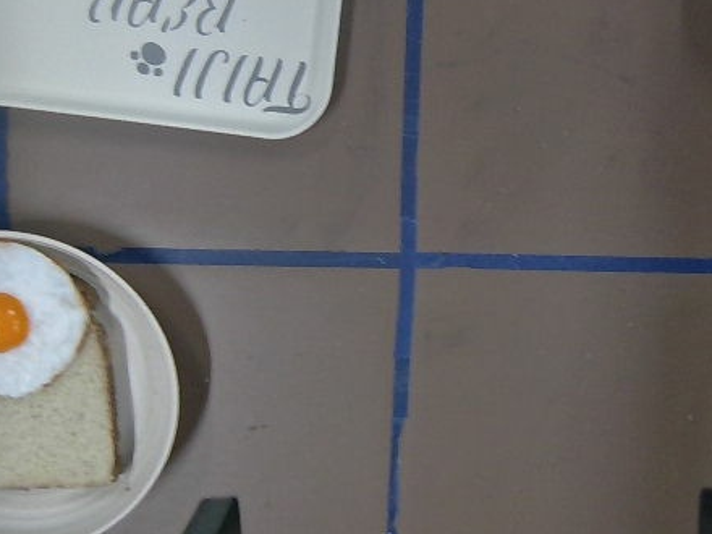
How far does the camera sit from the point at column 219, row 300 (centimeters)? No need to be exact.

47 cm

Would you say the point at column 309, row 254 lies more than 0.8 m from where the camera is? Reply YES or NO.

NO

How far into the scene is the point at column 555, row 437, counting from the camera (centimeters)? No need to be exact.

48 cm

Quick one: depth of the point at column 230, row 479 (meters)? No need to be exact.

0.49 m

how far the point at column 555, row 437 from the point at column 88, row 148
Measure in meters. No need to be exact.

0.34 m

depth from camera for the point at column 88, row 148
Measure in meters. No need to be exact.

0.46 m

